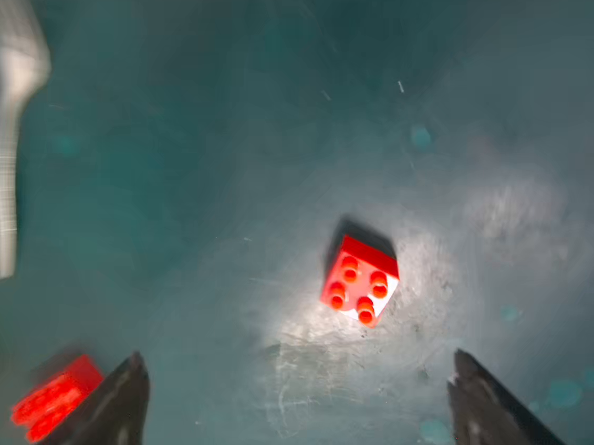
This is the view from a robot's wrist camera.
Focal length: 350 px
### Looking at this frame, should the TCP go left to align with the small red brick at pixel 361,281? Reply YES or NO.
NO

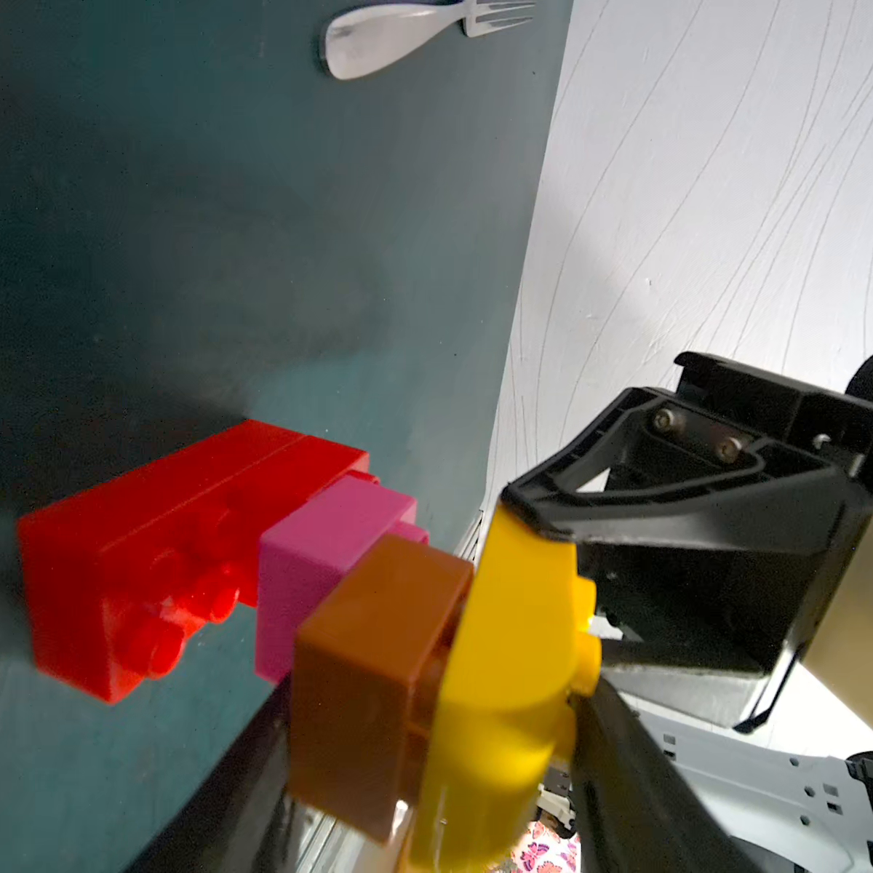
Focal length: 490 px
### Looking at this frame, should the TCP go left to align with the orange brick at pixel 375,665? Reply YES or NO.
YES

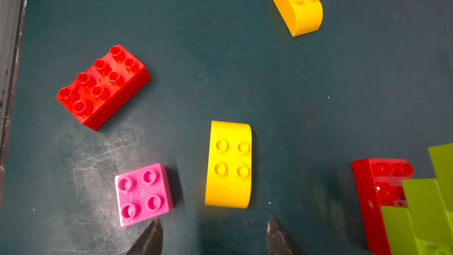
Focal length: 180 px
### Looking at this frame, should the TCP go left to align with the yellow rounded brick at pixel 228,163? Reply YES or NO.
NO

